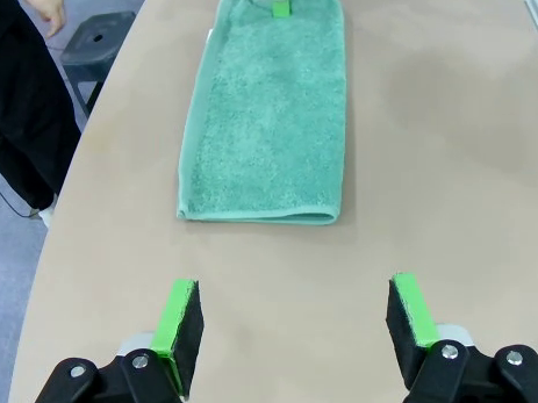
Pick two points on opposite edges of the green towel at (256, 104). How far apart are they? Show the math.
True span ≈ 17.2 cm
Opposite edges: (192, 102), (345, 107)
Span in pixels = √((345 - 192)² + (107 - 102)²) = 153 px
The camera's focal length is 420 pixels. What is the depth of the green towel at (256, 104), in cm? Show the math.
Distance from the camera = focal length × true span / span in pixels = 420 × 17.2 / 153 = 47.2 cm
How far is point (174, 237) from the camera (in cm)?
40.5
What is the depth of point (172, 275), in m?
0.385
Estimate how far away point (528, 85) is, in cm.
46.1
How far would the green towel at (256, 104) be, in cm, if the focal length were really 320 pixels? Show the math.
Distance from the camera = focal length × true span / span in pixels = 320 × 17.2 / 153 = 36.0 cm
